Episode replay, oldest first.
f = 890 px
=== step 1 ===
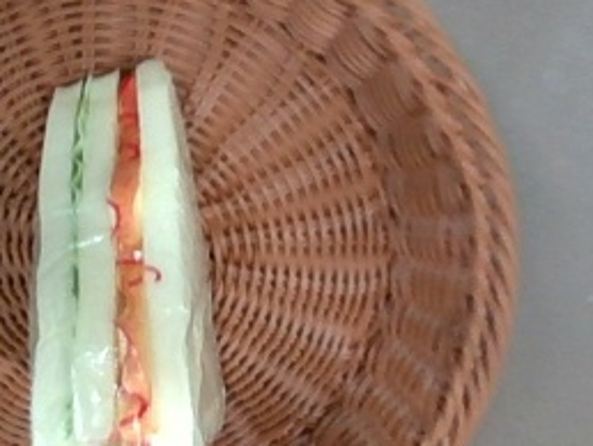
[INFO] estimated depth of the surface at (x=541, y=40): 357mm
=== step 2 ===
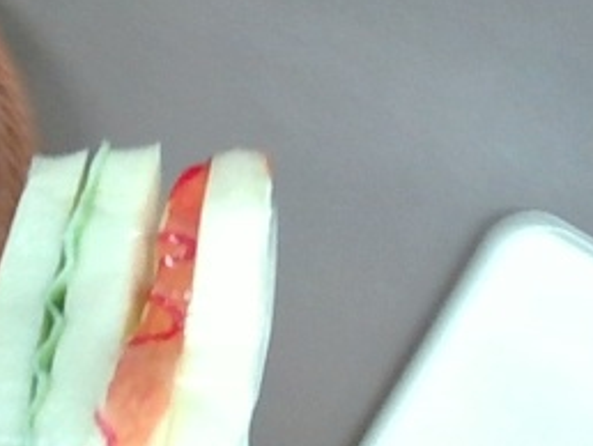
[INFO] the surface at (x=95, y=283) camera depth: 145mm
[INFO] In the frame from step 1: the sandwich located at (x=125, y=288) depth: 278mm
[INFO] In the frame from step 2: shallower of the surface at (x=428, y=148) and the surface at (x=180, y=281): the surface at (x=180, y=281)
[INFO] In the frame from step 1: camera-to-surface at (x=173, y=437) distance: 261mm
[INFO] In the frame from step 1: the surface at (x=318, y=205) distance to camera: 357mm
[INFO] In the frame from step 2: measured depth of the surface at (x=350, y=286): 538mm
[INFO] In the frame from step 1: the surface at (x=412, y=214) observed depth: 349mm
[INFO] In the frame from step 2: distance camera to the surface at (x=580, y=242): 550mm
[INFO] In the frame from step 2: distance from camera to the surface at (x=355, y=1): 512mm
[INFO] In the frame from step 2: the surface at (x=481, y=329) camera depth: 549mm
